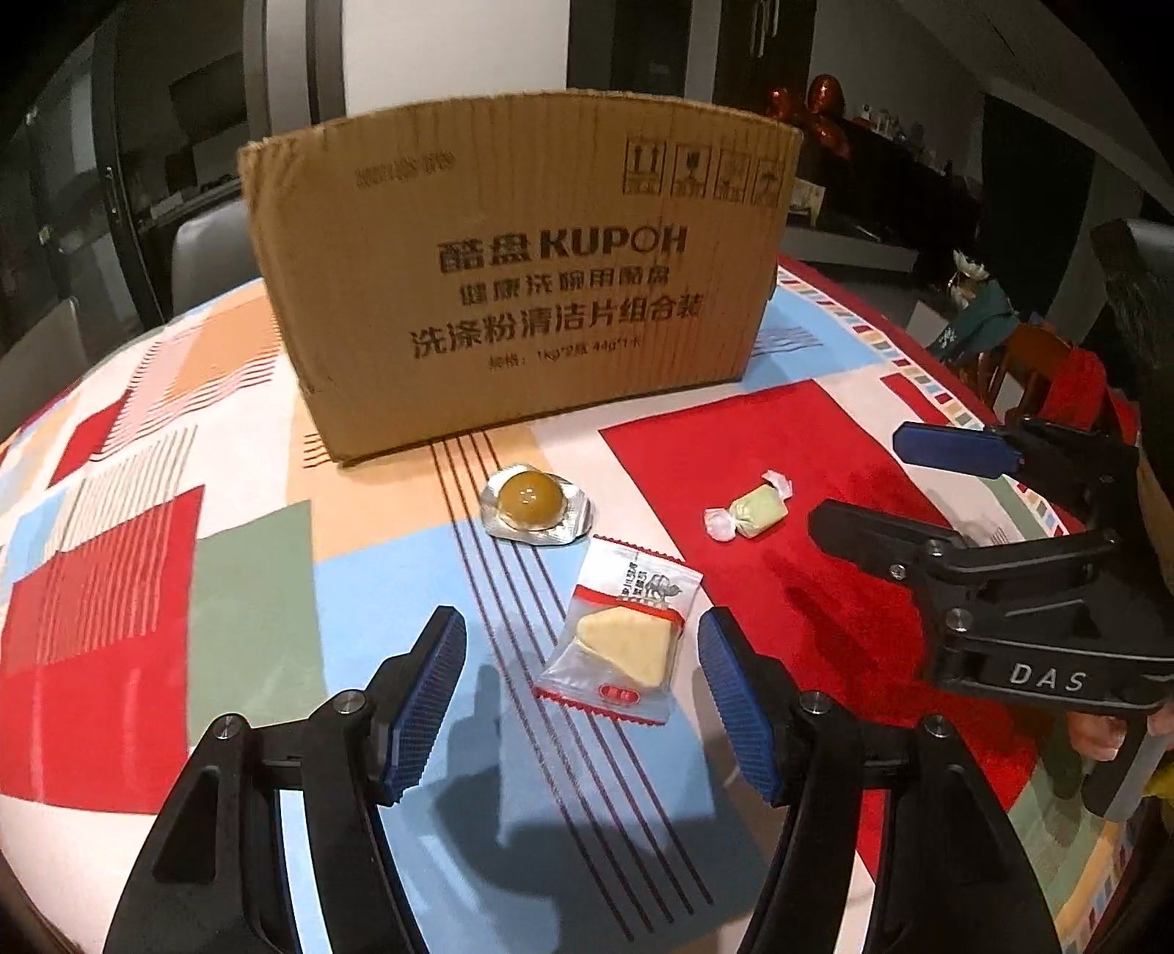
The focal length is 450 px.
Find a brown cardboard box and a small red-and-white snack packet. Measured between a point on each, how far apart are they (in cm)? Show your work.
Brown cardboard box: at (467, 263), depth ≈ 14.5 cm
Small red-and-white snack packet: at (613, 660), depth ≈ 13.4 cm
Offset in the image plane ≈ 14.6 cm
Depth offset = 14.5 - 13.4 = 1.1 cm
Straight-line distance = √(offset in the image plane² + depth offset²) = √(14.6² + 1.1²) = 14.6 cm
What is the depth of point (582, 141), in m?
0.122
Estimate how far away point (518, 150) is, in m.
0.118
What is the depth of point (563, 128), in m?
0.116
